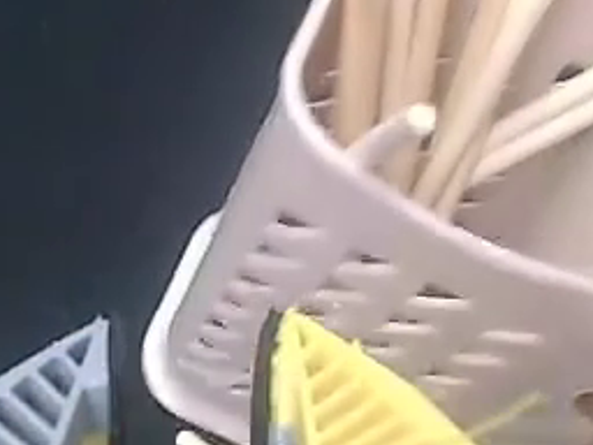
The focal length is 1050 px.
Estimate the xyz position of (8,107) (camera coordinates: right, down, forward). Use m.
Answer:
(-0.094, -0.037, 0.337)

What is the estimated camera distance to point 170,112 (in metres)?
0.351

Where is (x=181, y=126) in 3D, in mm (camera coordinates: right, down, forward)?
(-38, -32, 350)

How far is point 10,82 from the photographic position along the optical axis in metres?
0.341

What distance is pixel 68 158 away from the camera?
1.100 ft

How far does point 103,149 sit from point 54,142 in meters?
0.016

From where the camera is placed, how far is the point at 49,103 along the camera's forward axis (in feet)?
1.122

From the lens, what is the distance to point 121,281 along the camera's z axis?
0.323 metres

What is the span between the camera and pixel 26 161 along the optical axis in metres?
0.331

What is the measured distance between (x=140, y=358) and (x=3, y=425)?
0.690 feet

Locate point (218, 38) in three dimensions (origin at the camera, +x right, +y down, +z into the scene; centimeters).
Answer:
(-2.7, -6.5, 36.9)

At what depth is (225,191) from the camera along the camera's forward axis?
1.140ft

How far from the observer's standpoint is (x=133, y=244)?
0.328 meters

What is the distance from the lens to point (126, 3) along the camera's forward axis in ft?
1.200
